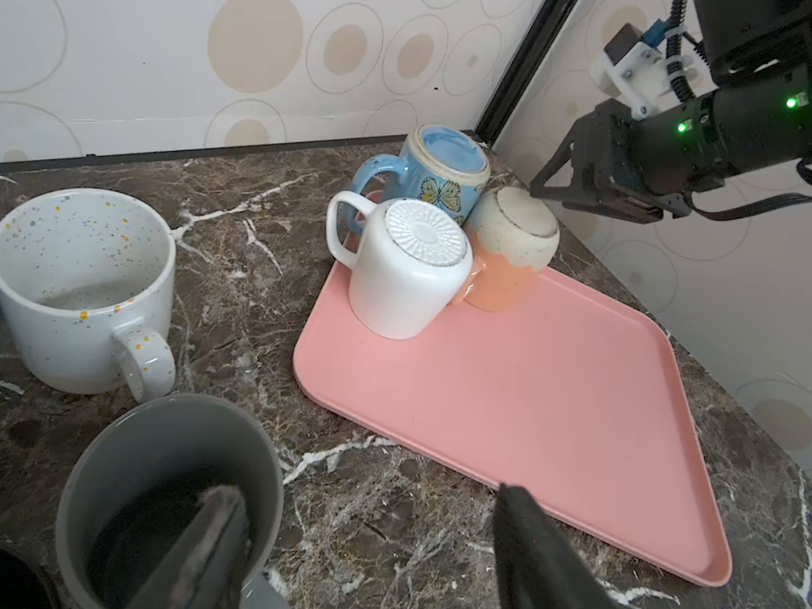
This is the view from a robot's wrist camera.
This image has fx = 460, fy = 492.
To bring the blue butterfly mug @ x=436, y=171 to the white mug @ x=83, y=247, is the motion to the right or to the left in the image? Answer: left
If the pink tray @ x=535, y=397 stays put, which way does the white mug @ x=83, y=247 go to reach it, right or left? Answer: right
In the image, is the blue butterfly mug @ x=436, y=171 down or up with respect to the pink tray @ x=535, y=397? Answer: up
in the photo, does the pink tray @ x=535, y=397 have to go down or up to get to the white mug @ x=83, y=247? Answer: up
